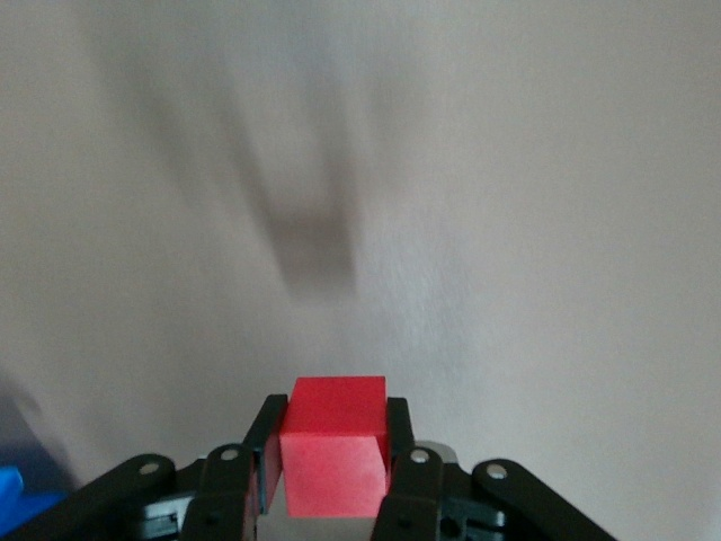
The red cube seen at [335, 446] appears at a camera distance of 13.5 cm.
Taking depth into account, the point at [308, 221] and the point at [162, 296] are 8.7 cm apart.
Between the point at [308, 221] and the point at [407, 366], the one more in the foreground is the point at [308, 221].
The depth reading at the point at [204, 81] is 18.8 cm.
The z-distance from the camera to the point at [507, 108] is 19.3 cm.
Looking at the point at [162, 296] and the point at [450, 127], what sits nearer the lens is the point at [450, 127].
